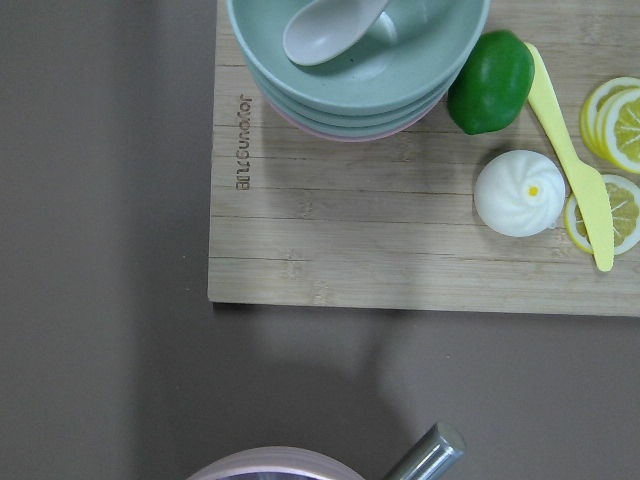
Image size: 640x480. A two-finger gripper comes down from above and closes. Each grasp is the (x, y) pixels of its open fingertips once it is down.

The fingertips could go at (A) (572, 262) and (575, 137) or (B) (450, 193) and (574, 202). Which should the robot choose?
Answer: B

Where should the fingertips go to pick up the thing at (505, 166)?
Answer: [[502, 139], [522, 251]]

